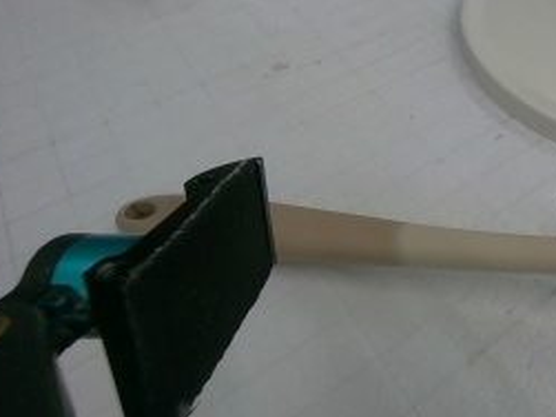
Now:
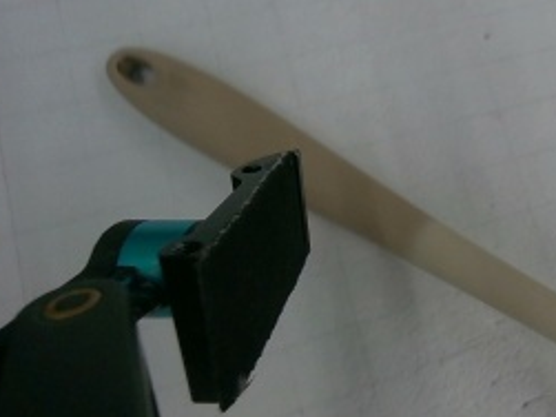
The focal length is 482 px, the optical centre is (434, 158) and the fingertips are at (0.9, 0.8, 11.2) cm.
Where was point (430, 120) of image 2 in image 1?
[389, 181]
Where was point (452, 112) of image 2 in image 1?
[404, 170]
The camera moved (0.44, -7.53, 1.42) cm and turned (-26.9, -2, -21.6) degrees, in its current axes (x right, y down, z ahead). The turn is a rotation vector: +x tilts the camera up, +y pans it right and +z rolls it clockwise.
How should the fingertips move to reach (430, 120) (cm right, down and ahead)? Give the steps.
In image 1: (389, 181)
Lens distortion: small
With the camera's turn undone = (389, 181) rotated by (26.9, 2, 21.6) degrees = (442, -70)
Disparity in y = -70 - 120 = -190 px
Pixels from centre = -70 - 158 = -228 px
Depth = (focal length · move down - pixels from centre · move ahead) / disparity = (482 · (-7.53) - (-228) · 1.42) / (-190) = (-3629.46 - (-323.76)) / (-190) = -3305.7 / (-190) = 17.4 cm
Right of the camera = (x - centre x) · depth / focal length = (430 - 434) · 17.4 / 482 = -0.1 cm
Down from the camera = (y - centre y) · depth / focal length = (120 - 158) · 17.4 / 482 = -1.4 cm
From the fingertips = (right, down, depth) - fingertips = (-0.1, -1.4, 17.4) - (0.9, 0.8, 11.2) = (-1.0, -2.2, 6.2) cm
Between the fingers? no
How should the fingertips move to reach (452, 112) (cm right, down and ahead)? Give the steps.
In image 1: (404, 170)
Lens distortion: small
With the camera's turn undone = (404, 170) rotated by (26.9, 2, 21.6) degrees = (462, -76)
Disparity in y = -76 - 112 = -188 px
Pixels from centre = -76 - 158 = -234 px
Depth = (focal length · move down - pixels from centre · move ahead) / disparity = (482 · (-7.53) - (-234) · 1.42) / (-188) = (-3629.46 - (-332.28)) / (-188) = -3297.18 / (-188) = 17.5 cm
Right of the camera = (x - centre x) · depth / focal length = (452 - 434) · 17.5 / 482 = 0.7 cm
Down from the camera = (y - centre y) · depth / focal length = (112 - 158) · 17.5 / 482 = -1.7 cm
From the fingertips = (right, down, depth) - fingertips = (0.7, -1.7, 17.5) - (0.9, 0.8, 11.2) = (-0.2, -2.5, 6.3) cm
Between the fingers? no
